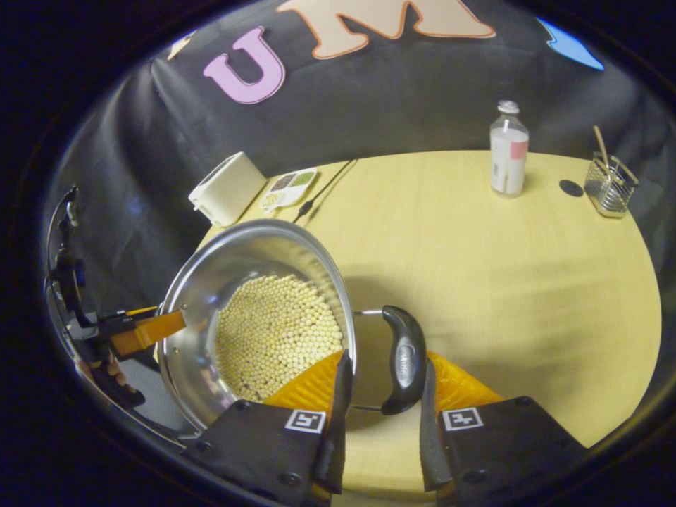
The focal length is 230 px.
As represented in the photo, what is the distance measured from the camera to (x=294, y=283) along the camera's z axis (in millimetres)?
239

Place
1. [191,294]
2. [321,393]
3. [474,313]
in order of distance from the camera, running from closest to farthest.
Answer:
[321,393] → [474,313] → [191,294]

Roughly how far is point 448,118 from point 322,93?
0.26m

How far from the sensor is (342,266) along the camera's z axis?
0.876ft

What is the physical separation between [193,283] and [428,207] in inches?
12.99

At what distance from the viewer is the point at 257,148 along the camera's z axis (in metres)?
0.54

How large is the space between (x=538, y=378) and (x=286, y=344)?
0.24 m

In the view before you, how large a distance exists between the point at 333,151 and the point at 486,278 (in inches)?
18.23

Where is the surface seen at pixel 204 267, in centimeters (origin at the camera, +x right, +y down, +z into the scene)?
(-16.6, 1.8, 24.2)

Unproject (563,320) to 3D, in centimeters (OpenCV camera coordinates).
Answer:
(20.8, 7.3, 12.1)

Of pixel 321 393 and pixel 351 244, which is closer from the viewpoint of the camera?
pixel 321 393

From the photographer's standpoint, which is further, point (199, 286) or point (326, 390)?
point (199, 286)

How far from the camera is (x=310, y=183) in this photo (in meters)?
0.42

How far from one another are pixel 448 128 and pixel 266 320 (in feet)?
1.54

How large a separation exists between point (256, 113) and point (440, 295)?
1.932ft

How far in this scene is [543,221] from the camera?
19.4 cm

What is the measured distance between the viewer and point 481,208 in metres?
0.25

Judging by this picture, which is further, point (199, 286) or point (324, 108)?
point (324, 108)

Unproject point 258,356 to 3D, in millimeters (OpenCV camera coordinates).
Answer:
(-92, 124, 212)

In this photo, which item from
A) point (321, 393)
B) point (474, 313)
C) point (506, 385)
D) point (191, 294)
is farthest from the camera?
point (191, 294)

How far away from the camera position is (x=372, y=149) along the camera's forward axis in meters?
0.46

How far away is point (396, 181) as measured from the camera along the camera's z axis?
343 mm

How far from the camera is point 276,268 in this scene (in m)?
0.25
